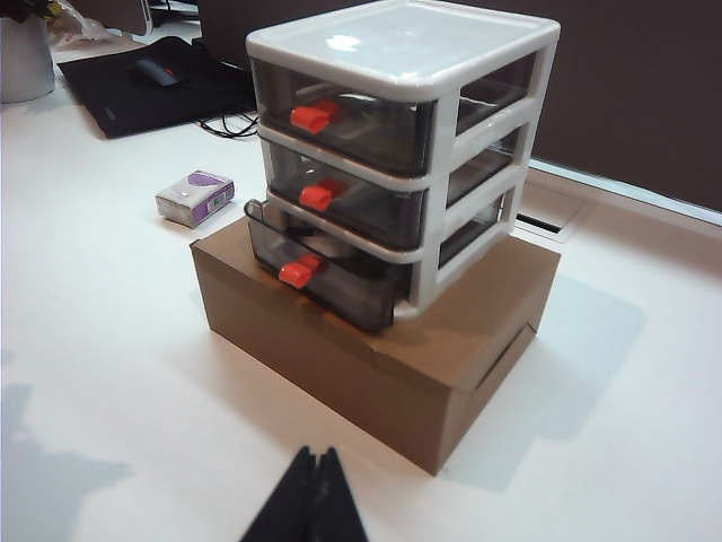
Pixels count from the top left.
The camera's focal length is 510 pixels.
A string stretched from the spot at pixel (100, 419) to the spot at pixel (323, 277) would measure 20.6 cm.
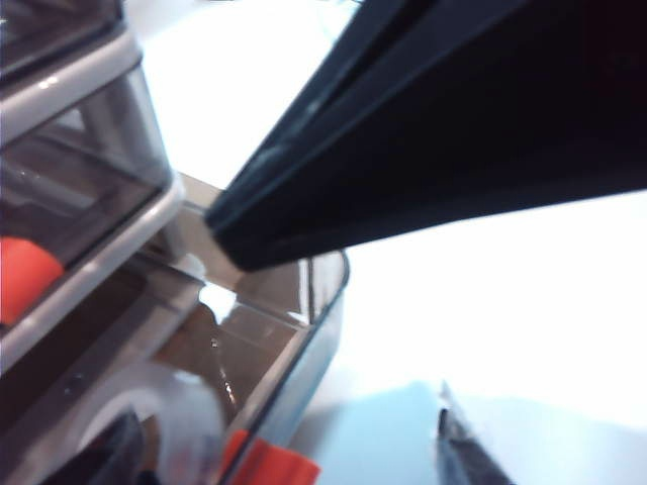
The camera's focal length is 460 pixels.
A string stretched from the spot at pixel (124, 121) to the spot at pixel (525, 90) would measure 10.5 cm.
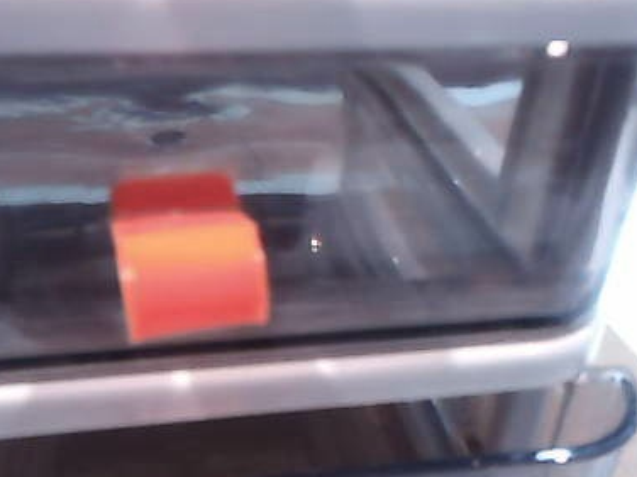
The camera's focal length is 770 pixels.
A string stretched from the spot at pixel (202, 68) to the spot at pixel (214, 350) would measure 4.1 cm.
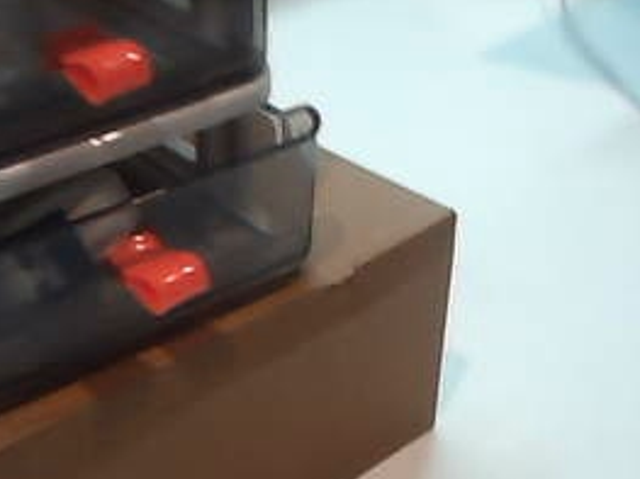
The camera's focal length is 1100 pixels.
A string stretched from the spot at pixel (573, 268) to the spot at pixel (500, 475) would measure 14.5 cm.
